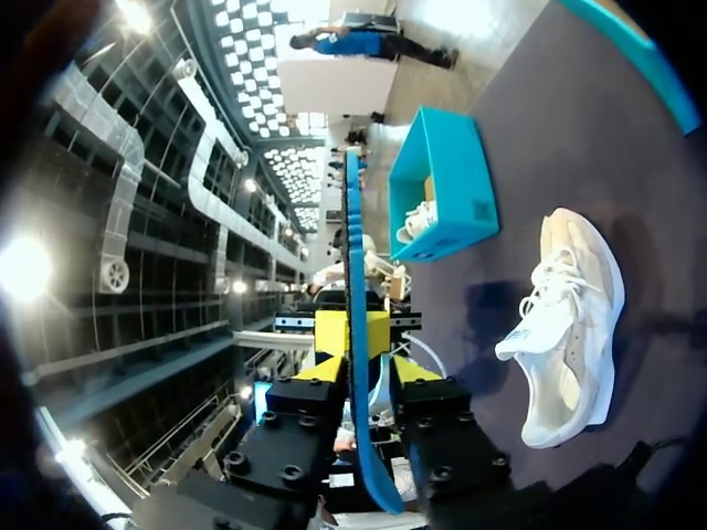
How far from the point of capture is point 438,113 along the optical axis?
1.401 ft

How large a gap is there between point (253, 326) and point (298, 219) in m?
3.891

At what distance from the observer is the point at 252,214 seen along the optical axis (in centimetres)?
677.7

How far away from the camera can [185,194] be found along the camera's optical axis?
153.63 inches

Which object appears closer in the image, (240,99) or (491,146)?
(491,146)

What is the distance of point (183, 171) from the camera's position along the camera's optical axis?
12.426 ft

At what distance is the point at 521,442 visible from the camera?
260 mm

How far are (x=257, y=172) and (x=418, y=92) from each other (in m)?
6.017

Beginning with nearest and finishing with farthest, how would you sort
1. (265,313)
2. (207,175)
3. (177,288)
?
(177,288), (207,175), (265,313)

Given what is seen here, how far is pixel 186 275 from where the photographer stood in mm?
4499

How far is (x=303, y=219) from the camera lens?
7.385 meters

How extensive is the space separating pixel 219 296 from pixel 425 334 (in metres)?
6.970

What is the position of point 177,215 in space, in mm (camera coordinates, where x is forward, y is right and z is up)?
(3929, -4450, 1293)

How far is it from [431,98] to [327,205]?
16.734 ft

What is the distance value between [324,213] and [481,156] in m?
6.980

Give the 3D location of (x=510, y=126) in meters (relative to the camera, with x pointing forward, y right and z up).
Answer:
(0.321, 0.273, 0.280)

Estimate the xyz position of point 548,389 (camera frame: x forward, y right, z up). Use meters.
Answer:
(0.178, 0.202, -0.133)

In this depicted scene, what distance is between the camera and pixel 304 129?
5.925 metres

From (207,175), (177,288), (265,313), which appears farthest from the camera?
(265,313)

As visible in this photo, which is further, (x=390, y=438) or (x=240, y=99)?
(x=240, y=99)

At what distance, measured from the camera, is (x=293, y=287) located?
763.5 centimetres

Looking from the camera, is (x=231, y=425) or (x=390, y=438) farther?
(x=231, y=425)

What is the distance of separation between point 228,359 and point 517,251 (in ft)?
25.964
